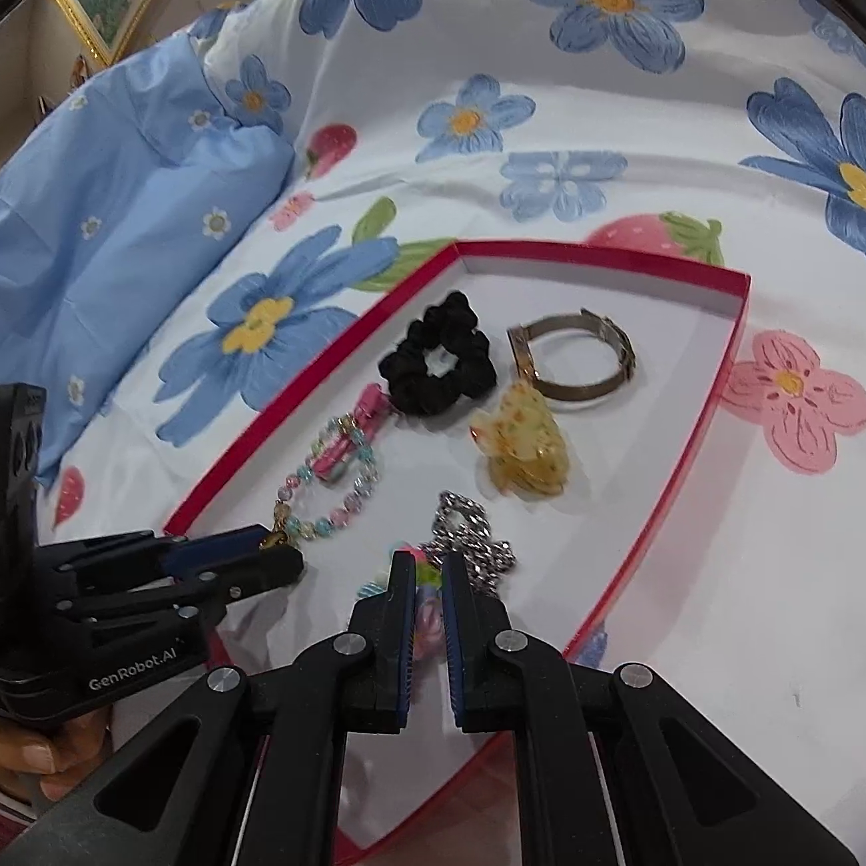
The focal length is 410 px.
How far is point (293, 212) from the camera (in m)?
0.459
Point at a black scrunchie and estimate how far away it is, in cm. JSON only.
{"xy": [449, 323], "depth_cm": 21.6}
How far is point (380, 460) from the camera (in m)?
0.205
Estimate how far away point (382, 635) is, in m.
0.082
